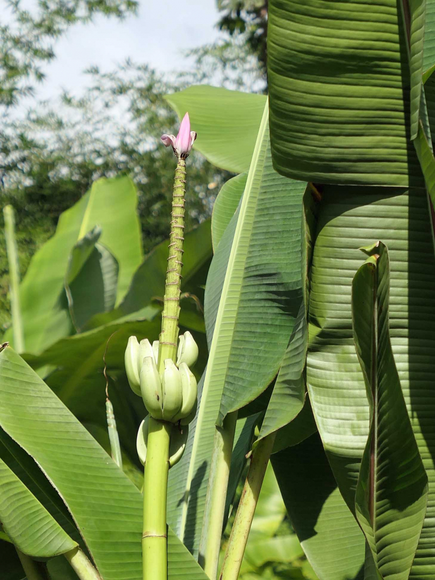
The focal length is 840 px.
Input: Let me know the depth of the vertical green stalk at 162,427.
Output: About 954 mm
